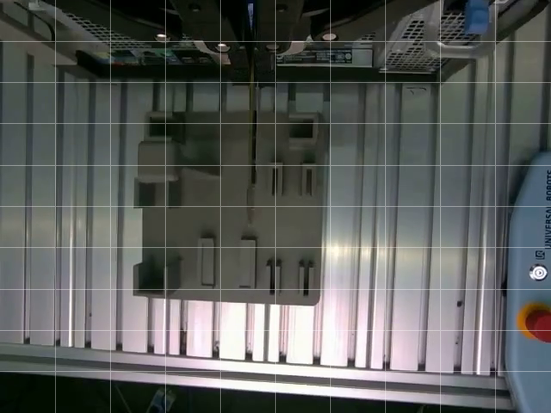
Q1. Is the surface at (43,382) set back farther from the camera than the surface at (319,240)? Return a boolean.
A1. True

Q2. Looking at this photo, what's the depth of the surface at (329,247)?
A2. ~389 mm

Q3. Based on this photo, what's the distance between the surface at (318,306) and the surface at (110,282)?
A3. ~251 mm

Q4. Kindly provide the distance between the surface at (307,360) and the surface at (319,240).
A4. ~144 mm

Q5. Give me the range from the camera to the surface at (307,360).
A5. ~396 mm

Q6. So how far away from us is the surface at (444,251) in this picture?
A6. ~381 mm

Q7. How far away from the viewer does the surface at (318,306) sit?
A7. ~394 mm

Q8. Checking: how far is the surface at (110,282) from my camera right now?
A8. ~409 mm

